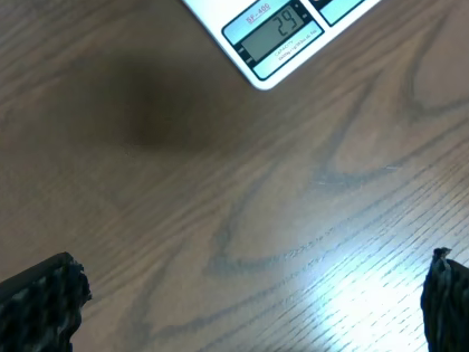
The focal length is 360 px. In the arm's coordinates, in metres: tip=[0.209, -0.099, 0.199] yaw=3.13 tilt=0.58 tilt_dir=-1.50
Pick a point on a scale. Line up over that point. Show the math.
Scale: at (274, 0)
Where the gripper would land: (266, 221)
Error right in the image ≈ 0.005 m
Error up in the image ≈ 0.180 m
Image right, in the arm's axes = (cos(yaw), sin(yaw)) = (cos(3.13), sin(3.13)) = (-1.000, 0.012)
Image up, in the arm's axes = (-sin(yaw), cos(yaw)) = (-0.012, -1.000)
Move = error right × image right + error up × image up = 0.005 × (-1.000, 0.012) + 0.180 × (-0.012, -1.000) = (-0.007, -0.180) m
Goal = tip + move = (0.209, -0.099) + (-0.007, -0.180) = (0.202, -0.279) m
Distance to move = √((-0.007)² + (-0.180)²) = 0.180 m
Already lined up (within 0.02 m)? 0.180 ≥ 0.02, so no
